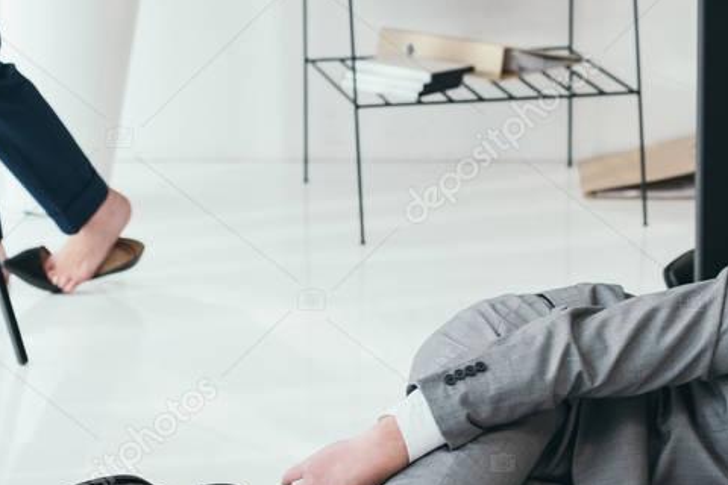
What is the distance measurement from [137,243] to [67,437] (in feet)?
2.36

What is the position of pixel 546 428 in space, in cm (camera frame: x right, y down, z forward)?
(20, 20, 192)

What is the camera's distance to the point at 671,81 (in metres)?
3.72

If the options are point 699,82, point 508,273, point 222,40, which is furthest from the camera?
point 222,40

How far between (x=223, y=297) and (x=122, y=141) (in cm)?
89

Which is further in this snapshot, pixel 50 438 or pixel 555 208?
pixel 555 208

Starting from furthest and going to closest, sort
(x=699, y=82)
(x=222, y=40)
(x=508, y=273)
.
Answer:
(x=222, y=40) → (x=508, y=273) → (x=699, y=82)

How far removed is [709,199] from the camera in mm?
2338

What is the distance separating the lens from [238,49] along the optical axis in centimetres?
371

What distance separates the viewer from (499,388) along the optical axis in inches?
73.0

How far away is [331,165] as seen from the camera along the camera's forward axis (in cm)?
377

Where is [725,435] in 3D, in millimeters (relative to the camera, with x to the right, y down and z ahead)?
(393, 210, 1934)

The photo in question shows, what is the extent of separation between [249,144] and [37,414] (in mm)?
1350

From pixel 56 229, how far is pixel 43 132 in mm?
511

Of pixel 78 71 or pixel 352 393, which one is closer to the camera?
pixel 352 393

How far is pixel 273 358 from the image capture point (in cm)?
271

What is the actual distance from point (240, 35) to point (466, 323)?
1.81 metres

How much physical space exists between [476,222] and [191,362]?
2.75ft

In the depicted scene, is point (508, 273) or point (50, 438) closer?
point (50, 438)

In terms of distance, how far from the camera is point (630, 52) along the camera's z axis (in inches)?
146

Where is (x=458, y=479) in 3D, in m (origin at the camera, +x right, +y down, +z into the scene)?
(0.10, 0.25, 1.86)

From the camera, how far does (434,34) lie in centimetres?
360

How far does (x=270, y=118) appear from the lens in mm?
3757
